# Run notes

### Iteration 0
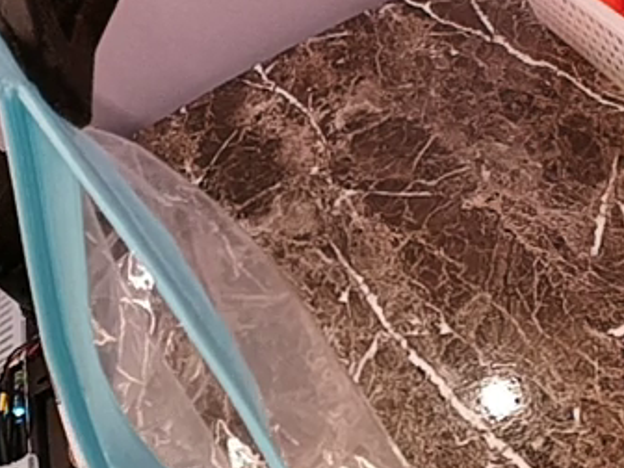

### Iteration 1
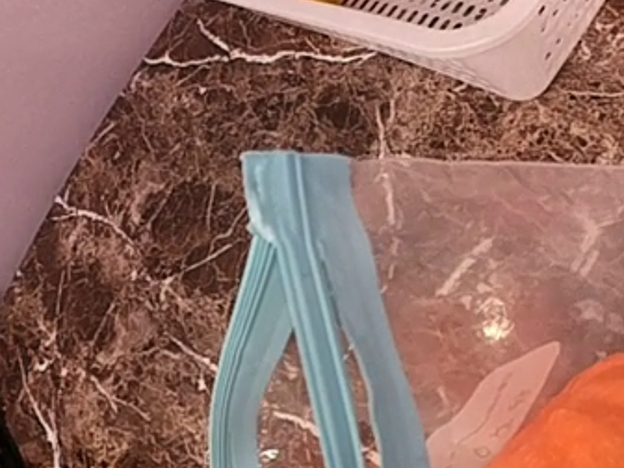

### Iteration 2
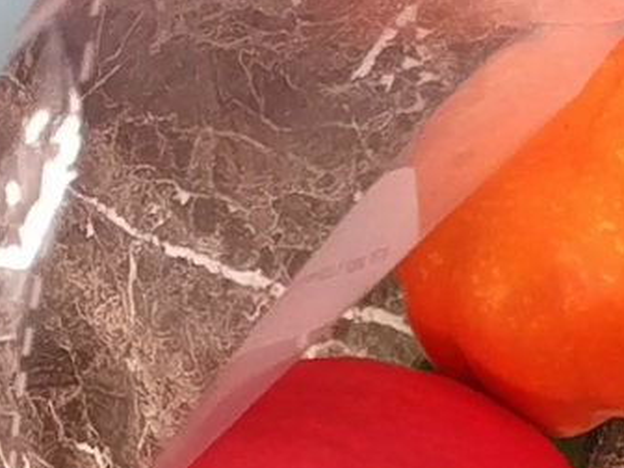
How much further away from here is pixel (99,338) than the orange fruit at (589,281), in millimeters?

206 mm

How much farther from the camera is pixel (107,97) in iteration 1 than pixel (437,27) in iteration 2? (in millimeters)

397 mm

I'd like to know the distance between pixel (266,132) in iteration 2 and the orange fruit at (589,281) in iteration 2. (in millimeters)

188 mm

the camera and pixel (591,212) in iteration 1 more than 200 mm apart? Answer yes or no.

yes

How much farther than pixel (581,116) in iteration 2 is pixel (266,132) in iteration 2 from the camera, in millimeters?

154 mm

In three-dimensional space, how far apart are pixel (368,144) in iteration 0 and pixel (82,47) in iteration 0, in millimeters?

398 mm

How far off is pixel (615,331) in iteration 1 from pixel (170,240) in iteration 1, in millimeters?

319 mm

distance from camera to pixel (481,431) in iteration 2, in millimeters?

91 mm

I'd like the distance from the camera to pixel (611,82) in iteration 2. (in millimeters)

115 mm

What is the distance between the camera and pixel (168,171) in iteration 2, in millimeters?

299 mm

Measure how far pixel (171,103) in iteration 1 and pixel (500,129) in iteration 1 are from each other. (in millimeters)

305 mm

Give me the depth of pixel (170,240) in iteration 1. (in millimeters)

467 mm

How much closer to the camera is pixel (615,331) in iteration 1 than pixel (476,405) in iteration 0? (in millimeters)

59 mm

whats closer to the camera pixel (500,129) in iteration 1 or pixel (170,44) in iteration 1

pixel (500,129) in iteration 1

